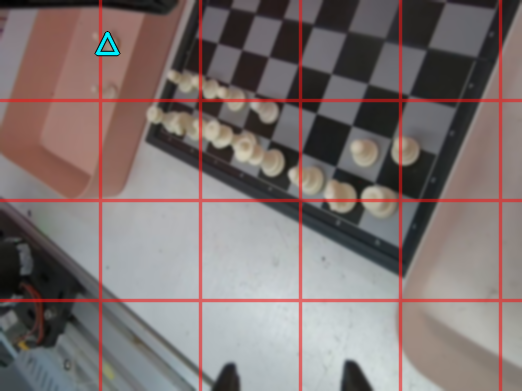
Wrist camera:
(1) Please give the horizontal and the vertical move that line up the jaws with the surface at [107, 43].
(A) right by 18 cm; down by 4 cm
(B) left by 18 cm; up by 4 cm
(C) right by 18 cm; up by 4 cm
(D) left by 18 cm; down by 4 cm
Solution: B
